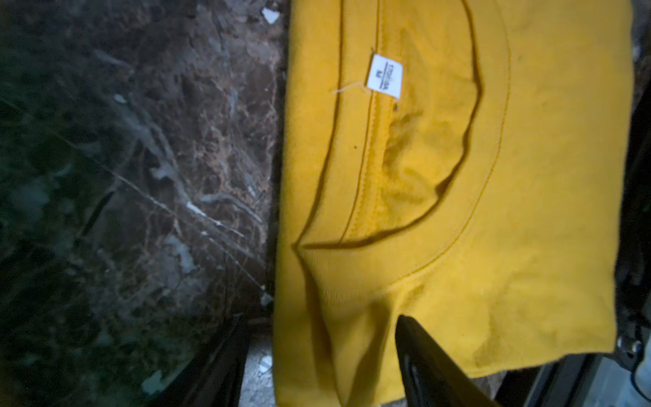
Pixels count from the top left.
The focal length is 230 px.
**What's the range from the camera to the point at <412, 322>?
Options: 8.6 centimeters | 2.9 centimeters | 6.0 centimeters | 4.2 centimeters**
8.6 centimeters

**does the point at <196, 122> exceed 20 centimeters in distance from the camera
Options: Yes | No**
No

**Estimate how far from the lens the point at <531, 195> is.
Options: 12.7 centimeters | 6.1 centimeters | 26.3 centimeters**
12.7 centimeters

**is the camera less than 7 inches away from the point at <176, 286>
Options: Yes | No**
Yes

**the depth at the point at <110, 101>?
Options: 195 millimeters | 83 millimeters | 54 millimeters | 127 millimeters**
83 millimeters

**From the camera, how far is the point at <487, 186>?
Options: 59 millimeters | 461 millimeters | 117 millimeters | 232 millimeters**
117 millimeters

